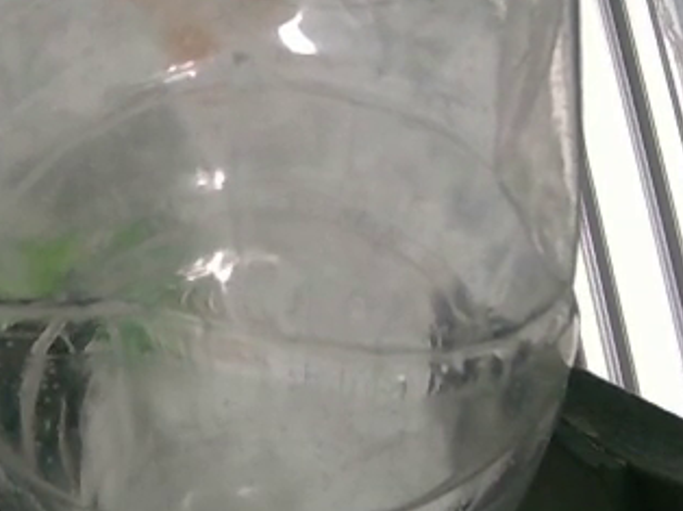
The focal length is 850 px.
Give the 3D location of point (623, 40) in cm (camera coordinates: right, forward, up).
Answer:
(12.1, 37.5, 9.3)

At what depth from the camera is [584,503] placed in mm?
88

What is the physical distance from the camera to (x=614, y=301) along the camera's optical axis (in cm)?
36.7

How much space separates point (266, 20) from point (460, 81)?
0.092 m

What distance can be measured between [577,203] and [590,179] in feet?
0.039

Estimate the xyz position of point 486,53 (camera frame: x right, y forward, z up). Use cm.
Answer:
(6.1, 36.6, 8.7)

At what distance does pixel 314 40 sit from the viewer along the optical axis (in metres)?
0.378

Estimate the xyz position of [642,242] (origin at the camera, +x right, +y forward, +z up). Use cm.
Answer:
(12.5, 36.8, 0.6)

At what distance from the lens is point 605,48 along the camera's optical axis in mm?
375

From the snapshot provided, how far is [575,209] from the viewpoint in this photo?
369 mm

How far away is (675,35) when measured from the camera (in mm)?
374

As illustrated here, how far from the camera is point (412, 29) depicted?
0.367 metres

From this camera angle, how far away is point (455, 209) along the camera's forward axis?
1.177 feet

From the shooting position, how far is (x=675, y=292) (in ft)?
1.202
